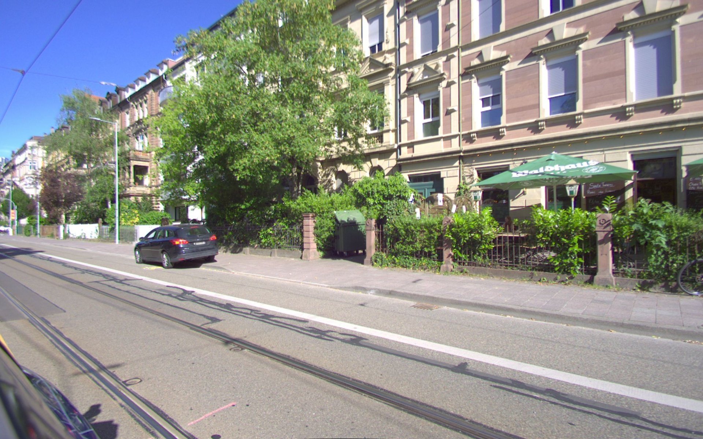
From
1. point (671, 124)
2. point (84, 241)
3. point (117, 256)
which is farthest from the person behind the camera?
point (84, 241)

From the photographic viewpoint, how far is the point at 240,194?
17.8 meters

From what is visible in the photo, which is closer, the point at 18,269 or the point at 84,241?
the point at 18,269

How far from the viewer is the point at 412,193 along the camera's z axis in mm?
11629

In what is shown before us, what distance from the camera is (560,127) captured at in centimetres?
1331

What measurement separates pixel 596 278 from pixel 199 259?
36.7 feet

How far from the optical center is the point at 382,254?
446 inches

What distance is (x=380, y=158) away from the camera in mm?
18515

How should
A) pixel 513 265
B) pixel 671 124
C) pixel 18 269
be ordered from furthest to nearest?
pixel 18 269 > pixel 671 124 > pixel 513 265

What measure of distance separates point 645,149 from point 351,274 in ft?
33.5

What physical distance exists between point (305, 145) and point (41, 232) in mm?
48351

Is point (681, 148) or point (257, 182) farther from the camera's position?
point (257, 182)

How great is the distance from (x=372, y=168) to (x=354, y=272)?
30.0ft

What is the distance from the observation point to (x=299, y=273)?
1136 centimetres

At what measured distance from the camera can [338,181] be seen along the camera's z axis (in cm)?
2076

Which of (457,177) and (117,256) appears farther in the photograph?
(117,256)

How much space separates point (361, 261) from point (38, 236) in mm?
49948

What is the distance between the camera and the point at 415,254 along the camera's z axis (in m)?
10.5

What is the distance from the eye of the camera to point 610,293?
22.7 feet

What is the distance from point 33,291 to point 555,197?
14398mm

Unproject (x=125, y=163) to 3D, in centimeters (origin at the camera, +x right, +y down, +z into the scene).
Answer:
(-2122, -510, 3508)

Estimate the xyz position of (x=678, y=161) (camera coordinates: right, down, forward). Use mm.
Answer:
(10386, -1724, 11416)

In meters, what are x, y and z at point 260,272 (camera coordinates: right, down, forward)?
(-2.78, 1.72, 11.91)
